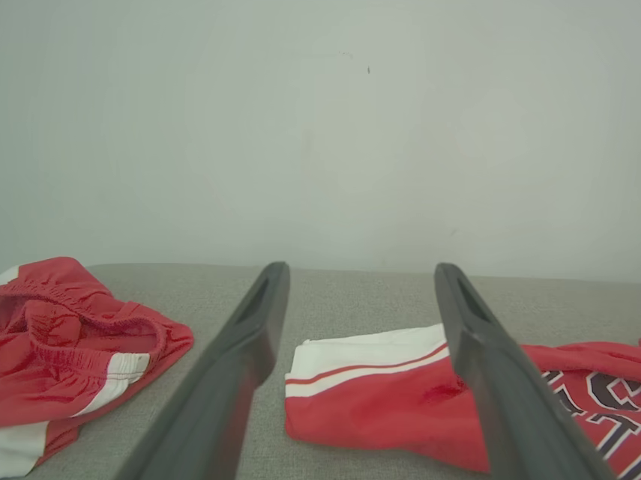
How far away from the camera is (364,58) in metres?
0.550

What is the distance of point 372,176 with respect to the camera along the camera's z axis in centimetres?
61.1

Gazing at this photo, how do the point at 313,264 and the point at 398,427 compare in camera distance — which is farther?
the point at 313,264

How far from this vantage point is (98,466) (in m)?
0.219

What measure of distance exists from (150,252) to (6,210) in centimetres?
24.1

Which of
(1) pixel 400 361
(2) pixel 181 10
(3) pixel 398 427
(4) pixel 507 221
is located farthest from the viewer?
(4) pixel 507 221

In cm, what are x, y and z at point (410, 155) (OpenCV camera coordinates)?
(15.1, -14.2, 59.8)

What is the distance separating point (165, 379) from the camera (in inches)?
11.21

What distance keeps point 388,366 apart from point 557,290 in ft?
1.091

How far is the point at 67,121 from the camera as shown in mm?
581

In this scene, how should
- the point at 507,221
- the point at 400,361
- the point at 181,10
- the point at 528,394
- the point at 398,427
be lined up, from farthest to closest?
the point at 507,221 > the point at 181,10 > the point at 400,361 > the point at 398,427 > the point at 528,394

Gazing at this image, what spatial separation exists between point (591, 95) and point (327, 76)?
0.434 meters

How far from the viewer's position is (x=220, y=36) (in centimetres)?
54.2

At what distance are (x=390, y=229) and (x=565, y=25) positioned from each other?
1.357ft

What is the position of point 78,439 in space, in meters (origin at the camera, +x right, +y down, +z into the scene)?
(-0.160, 0.132, 0.235)

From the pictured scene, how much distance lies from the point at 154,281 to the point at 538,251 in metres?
0.655

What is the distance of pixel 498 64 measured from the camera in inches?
21.61

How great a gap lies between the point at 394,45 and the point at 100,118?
1.512 ft

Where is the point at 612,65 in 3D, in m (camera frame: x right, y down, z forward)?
(0.471, -0.285, 0.544)

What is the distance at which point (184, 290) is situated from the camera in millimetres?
418

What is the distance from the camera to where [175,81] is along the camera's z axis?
56.3 centimetres

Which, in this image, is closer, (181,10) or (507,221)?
(181,10)

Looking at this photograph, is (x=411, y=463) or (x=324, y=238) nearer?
(x=411, y=463)
